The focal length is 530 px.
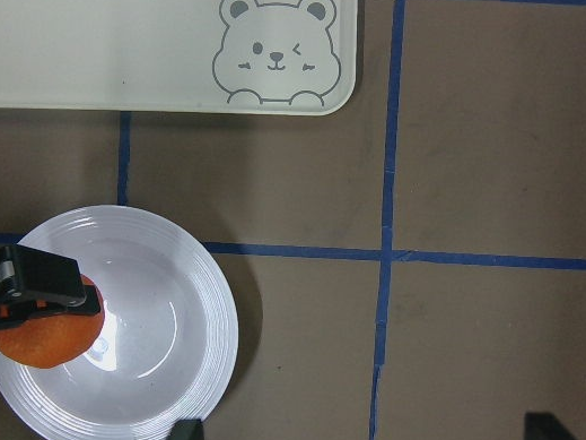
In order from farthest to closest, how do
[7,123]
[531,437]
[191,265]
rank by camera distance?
[7,123], [191,265], [531,437]

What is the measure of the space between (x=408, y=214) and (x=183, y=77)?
239 millimetres

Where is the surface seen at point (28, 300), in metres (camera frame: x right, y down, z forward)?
(-0.171, 0.052, 0.348)

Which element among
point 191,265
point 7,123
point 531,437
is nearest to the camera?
point 531,437

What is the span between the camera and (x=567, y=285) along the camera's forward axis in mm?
472

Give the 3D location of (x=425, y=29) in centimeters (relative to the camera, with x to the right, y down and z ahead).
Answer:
(11.9, -17.1, 47.4)

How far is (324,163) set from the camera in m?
0.483

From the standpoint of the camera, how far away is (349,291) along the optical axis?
485 millimetres

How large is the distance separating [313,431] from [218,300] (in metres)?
0.158

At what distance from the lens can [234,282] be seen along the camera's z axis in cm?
49.1

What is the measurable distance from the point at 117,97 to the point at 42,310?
218 millimetres

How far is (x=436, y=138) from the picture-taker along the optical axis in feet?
1.562

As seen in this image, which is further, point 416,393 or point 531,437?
point 416,393

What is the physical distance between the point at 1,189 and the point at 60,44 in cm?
14.3

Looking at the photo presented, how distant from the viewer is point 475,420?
0.481 meters

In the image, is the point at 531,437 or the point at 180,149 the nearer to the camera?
the point at 531,437

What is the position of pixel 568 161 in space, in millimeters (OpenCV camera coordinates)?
(252, -54, 469)

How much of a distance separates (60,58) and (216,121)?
0.152 meters

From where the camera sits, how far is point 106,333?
0.491 metres

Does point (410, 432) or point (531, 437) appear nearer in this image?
point (531, 437)

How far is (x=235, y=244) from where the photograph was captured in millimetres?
490

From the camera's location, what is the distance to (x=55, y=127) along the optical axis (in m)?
0.496

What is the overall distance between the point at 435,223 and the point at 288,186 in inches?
5.49
